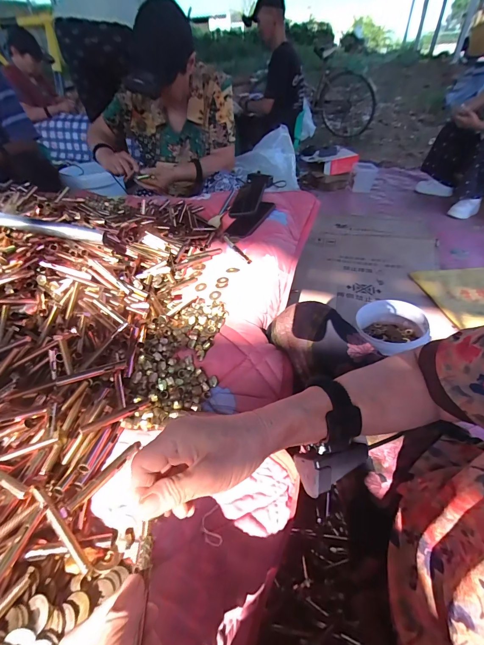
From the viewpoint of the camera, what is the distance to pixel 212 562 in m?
0.270

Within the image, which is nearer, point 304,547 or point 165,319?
point 165,319

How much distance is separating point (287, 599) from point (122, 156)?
4.107 feet

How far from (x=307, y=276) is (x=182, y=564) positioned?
129.8 cm

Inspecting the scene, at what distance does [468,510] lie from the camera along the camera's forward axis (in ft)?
0.802

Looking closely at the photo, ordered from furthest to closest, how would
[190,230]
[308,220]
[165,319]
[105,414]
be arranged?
1. [308,220]
2. [190,230]
3. [165,319]
4. [105,414]

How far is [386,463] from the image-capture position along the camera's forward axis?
15.45 inches

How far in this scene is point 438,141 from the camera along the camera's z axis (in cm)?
200.6

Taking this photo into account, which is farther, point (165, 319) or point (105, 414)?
point (165, 319)

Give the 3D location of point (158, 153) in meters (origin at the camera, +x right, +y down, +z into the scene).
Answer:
(-0.352, -0.710, 1.256)

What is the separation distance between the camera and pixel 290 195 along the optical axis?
3.171 ft

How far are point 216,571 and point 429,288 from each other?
4.751 ft

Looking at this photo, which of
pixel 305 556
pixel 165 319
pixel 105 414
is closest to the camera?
pixel 105 414

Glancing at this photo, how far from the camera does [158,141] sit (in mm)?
1227

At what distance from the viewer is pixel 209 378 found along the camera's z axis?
1.407 feet

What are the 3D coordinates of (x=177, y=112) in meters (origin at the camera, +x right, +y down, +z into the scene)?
(-0.241, -0.785, 1.115)

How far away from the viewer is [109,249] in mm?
548

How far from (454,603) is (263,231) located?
2.209 ft

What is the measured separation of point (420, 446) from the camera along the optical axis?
389 millimetres

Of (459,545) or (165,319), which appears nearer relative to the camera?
(459,545)

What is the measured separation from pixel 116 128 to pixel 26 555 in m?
1.368

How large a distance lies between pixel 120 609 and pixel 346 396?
227mm

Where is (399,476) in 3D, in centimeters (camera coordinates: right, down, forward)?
(20.2, 19.8, 38.2)
